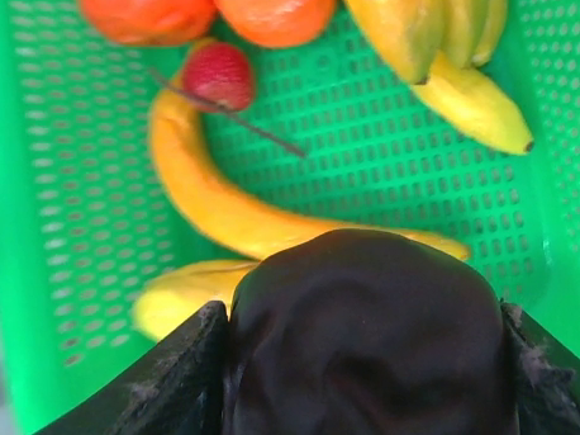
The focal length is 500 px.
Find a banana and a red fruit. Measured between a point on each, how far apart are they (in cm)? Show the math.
Banana: at (462, 94), depth ≈ 22.5 cm
Red fruit: at (217, 74), depth ≈ 24.9 cm
Gap in the image plane ≈ 11.8 cm
Depth gap = 24.9 − 22.5 = 2.4 cm
Distance = √(gap in the image plane² + depth gap²) = √(11.8² + 2.4²) = 12.0 cm
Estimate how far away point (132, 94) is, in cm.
27.4
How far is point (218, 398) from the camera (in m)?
0.089
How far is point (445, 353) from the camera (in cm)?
8.1
